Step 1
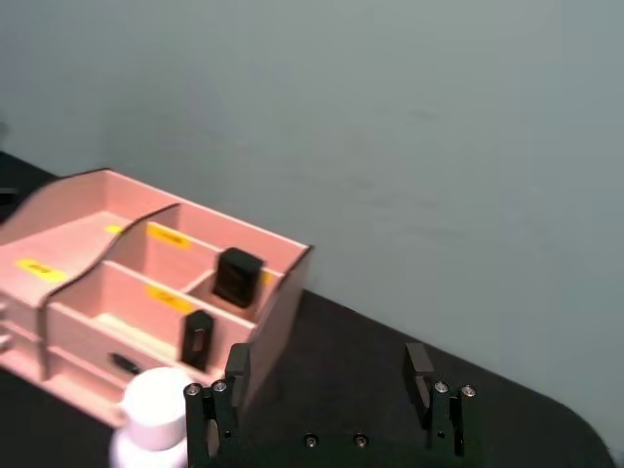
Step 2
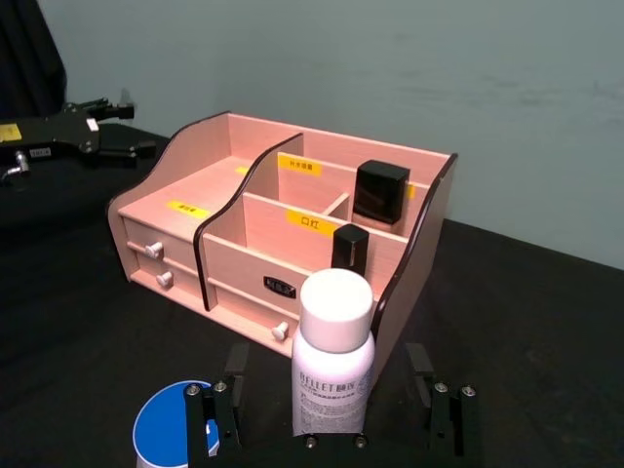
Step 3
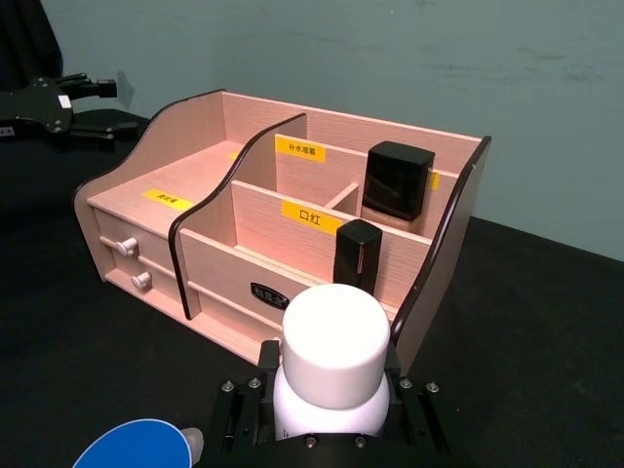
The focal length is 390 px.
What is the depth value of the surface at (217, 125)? 0.419 m
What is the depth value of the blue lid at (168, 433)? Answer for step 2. 0.214 m
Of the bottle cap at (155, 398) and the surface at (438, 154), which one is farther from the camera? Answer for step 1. the surface at (438, 154)
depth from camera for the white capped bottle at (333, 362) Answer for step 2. 0.183 m
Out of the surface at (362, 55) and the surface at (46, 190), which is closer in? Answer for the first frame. the surface at (46, 190)
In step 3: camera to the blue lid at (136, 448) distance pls 0.174 m
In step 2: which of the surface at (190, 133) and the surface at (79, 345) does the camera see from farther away the surface at (190, 133)
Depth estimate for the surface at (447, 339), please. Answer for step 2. 0.350 m
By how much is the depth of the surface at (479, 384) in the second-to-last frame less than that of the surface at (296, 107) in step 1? 0.210 m
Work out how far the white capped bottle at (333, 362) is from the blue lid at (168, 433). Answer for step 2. 0.109 m
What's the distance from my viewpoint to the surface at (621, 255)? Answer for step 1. 0.441 m
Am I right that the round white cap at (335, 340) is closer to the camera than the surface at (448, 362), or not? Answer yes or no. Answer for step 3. yes
